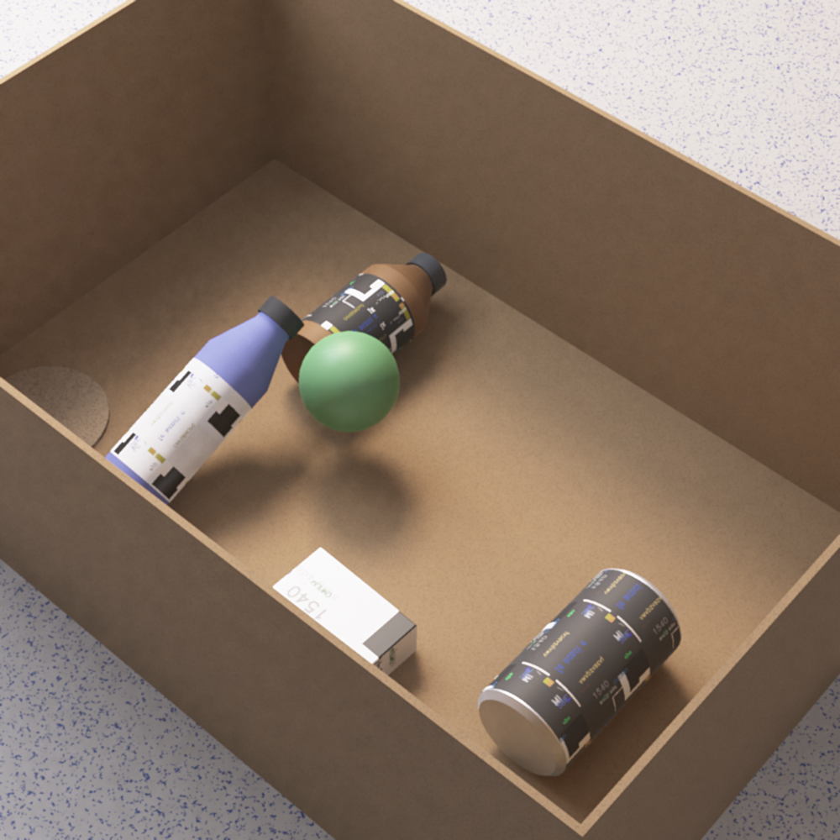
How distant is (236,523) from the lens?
1148 millimetres

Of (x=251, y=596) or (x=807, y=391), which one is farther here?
(x=807, y=391)

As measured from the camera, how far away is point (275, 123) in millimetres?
1345

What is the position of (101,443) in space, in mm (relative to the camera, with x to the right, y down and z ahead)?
(-220, 16, 1191)

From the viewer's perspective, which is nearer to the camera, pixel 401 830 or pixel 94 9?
pixel 401 830

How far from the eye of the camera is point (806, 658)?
96.6 cm

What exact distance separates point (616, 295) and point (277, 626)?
1.376ft

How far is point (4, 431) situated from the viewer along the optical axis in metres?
0.977

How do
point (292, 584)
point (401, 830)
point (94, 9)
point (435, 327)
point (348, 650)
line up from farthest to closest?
point (94, 9) > point (435, 327) > point (292, 584) > point (401, 830) > point (348, 650)

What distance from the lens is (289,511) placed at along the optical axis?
115.5 cm

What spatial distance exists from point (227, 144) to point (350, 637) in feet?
1.458

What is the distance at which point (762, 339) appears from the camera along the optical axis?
110.7cm

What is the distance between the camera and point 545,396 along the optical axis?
4.007 ft

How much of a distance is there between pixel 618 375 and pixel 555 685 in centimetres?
30.8

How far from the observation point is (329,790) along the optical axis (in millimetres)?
964

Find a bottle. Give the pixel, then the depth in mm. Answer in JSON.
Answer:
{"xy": [373, 308], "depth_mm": 1196}

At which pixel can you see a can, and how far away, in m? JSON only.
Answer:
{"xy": [580, 672], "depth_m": 1.003}

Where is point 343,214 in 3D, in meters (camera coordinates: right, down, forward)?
(-0.059, -0.159, 1.338)

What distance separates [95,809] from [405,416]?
0.350 meters
